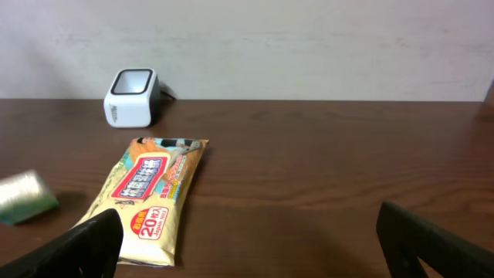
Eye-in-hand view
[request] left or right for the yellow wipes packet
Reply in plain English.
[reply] The lateral correction needed for the yellow wipes packet is to the left.
